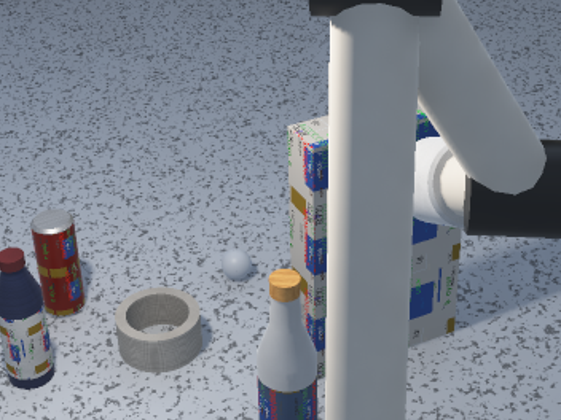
Answer this for the image: the bottle at [23, 322] closer to the camera than the spot at pixel [404, 221]? Answer: Nope.
Next, the distance between the bottle at [23, 322] and the spot at pixel [432, 309]. No need to be exact. Say it as you would aloud. Answer: Forty-seven centimetres.
Tell me how far into the scene the spot at pixel [192, 350] sits, measured from the camera. No need to be exact. Say it as you would aloud. Answer: One hundred twenty-seven centimetres.
Find the distance between the spot at pixel [432, 309] and the camera. No need to be exact. Say it as you would aloud. Answer: One hundred twenty-eight centimetres.
How do the spot at pixel [286, 379] and the spot at pixel [131, 353] compare, which is closer to the camera? Answer: The spot at pixel [286, 379].
I want to know how far the spot at pixel [302, 233] is from the camera. No need to be exact. Say it as you would aloud. Answer: One hundred sixteen centimetres.
What's the camera depth reading for the spot at pixel [295, 212]? No need to be exact. Say it as you would aloud. Answer: One hundred sixteen centimetres.
